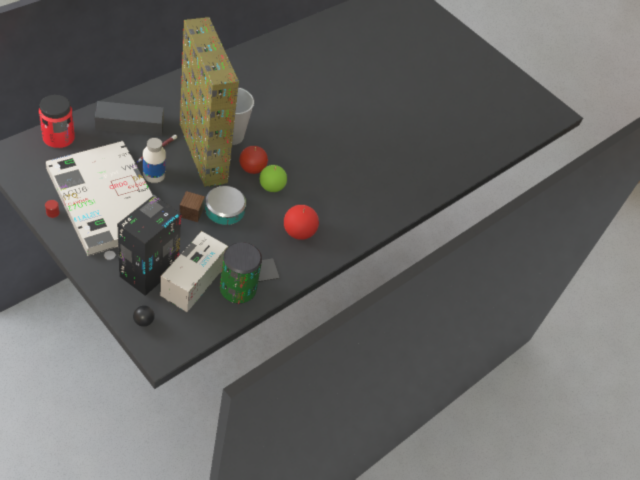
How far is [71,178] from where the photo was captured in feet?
5.74

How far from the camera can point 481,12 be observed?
3855mm

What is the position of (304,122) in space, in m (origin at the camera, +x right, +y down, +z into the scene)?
(-0.037, -0.281, 2.000)

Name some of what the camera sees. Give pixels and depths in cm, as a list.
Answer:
- book [98, 192]: 173.8 cm
- bottle [154, 161]: 175.8 cm

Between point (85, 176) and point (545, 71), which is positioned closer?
point (85, 176)

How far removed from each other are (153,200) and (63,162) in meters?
0.32

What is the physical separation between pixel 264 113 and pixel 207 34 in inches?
13.69

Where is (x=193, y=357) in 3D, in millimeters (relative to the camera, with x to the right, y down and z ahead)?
(-237, 220, 1567)

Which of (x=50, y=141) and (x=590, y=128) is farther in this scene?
(x=590, y=128)

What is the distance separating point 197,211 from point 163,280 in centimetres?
20.4

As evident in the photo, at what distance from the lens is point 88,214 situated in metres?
1.70

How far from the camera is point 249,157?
1.83 m

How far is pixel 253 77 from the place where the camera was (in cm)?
206.8

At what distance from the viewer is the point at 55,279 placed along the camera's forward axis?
258.4 centimetres

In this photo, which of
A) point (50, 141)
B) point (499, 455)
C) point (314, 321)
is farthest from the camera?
point (314, 321)

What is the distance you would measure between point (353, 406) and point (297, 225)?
1.304 feet

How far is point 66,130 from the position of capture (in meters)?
1.79

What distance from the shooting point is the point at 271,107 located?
201.3 cm
